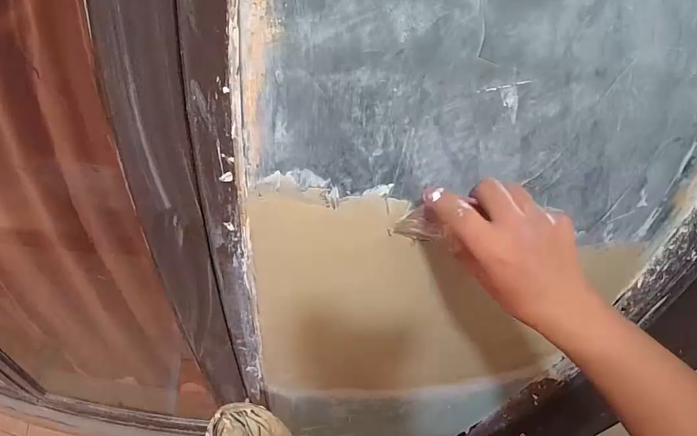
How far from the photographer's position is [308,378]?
0.682 meters

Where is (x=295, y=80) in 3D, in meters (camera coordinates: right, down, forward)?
(-0.038, -0.097, 0.275)

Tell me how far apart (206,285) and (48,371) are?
4.797ft

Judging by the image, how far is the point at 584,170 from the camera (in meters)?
0.356

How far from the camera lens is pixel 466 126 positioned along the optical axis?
12.39 inches

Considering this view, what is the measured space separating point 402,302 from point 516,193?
236 mm

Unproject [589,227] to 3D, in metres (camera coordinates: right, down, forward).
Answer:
(0.288, 0.014, 0.422)

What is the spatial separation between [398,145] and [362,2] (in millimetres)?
123

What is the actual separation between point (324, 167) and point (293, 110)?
61mm

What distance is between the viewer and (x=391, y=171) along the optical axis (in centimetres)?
34.3

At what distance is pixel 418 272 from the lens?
446 mm

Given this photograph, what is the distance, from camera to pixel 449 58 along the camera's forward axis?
269 mm

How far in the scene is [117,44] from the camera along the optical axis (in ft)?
0.807

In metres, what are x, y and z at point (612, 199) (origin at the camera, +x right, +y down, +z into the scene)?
(0.301, -0.019, 0.389)

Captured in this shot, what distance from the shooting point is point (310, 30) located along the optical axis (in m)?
0.249

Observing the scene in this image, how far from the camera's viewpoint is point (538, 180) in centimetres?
36.1
